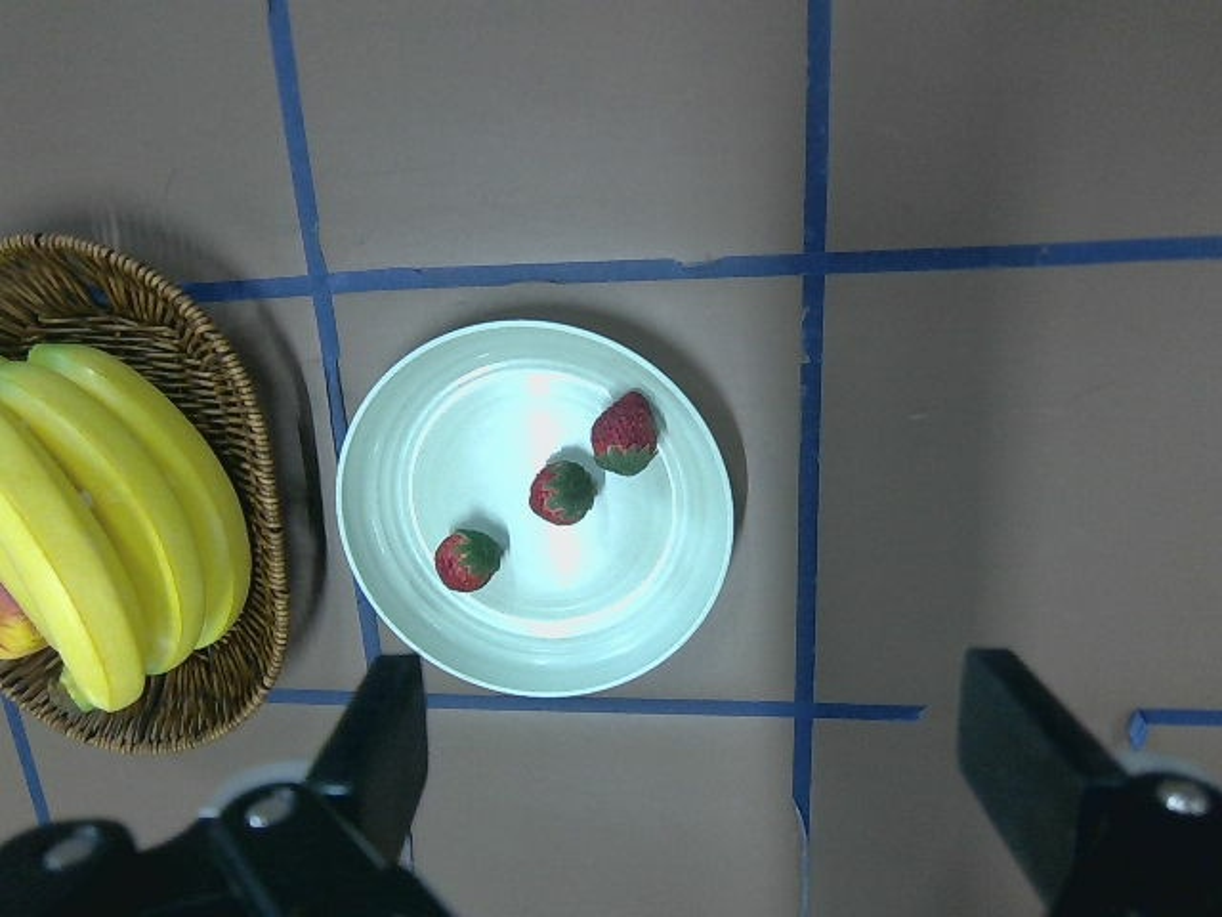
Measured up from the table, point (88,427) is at 7 cm.
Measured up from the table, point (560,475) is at 3 cm.
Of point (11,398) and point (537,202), point (11,398) is higher.
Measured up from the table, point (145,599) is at 9 cm.
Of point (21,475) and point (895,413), point (21,475) is higher.
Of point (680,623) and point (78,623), point (680,623) is lower.
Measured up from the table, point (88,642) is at 12 cm.
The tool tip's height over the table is 28 cm.
